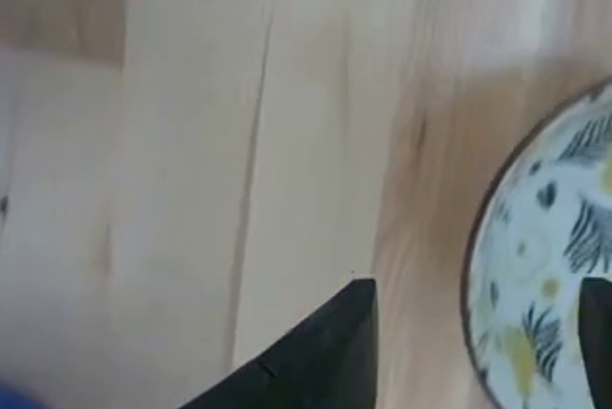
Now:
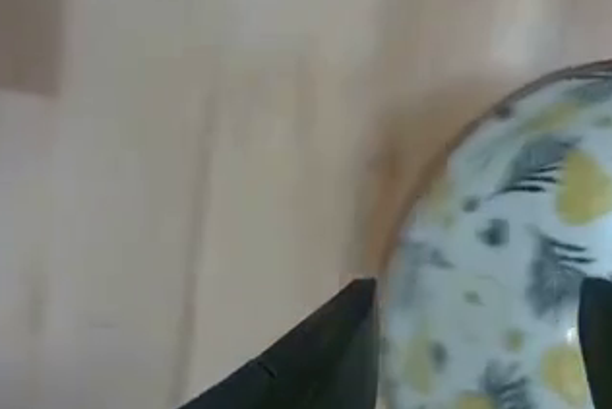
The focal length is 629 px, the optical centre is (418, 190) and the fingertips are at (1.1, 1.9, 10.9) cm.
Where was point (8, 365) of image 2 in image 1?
[81, 304]
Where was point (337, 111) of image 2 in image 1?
[373, 85]
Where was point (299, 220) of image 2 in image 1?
[339, 182]
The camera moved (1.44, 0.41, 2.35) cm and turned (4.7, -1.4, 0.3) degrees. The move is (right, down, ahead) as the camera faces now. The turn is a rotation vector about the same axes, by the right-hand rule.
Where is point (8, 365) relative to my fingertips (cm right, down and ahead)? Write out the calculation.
Same point in image 1: (81, 304)
Lens distortion: small
With the camera's turn undone = (81, 304) rotated by (-4.7, 1.4, -0.3) degrees = (95, 358)
Disparity in x = 95 - 8 = 87 px
Pixels from centre = 95 - 418 = -323 px
Depth = (focal length * move right - pixels from centre * move ahead) / disparity = (629 * 1.44 - (-323) * 2.35) / 87 = (905.76 - (-759.05)) / 87 = 1664.81 / 87 = 19.1 cm
Right of the camera ~ -12.6 cm
Down from the camera ~ 5.4 cm
Offset = (right, down, depth) - fingertips = (-12.6, 5.4, 19.1) - (1.1, 1.9, 10.9) = (-13.7, 3.5, 8.2) cm
Between the fingers? no
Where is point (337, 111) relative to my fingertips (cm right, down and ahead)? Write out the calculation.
Same point in image 1: (373, 85)
Lens distortion: small
With the camera's turn undone = (373, 85) rotated by (-4.7, 1.4, -0.3) degrees = (388, 138)
Disparity in x = 388 - 337 = 51 px
Pixels from centre = 388 - 418 = -30 px
Depth = (focal length * move right - pixels from centre * move ahead) / disparity = (629 * 1.44 - (-30) * 2.35) / 51 = (905.76 - (-70.5)) / 51 = 976.26 / 51 = 19.1 cm
Right of the camera = (x - centre x) * depth / focal length = (337 - 418) * 19.1 / 629 = -2.5 cm
Down from the camera = (y - centre y) * depth / focal length = (111 - 190) * 19.1 / 629 = -2.4 cm
Offset = (right, down, depth) - fingertips = (-2.5, -2.4, 19.1) - (1.1, 1.9, 10.9) = (-3.6, -4.3, 8.2) cm
Between the fingers? no
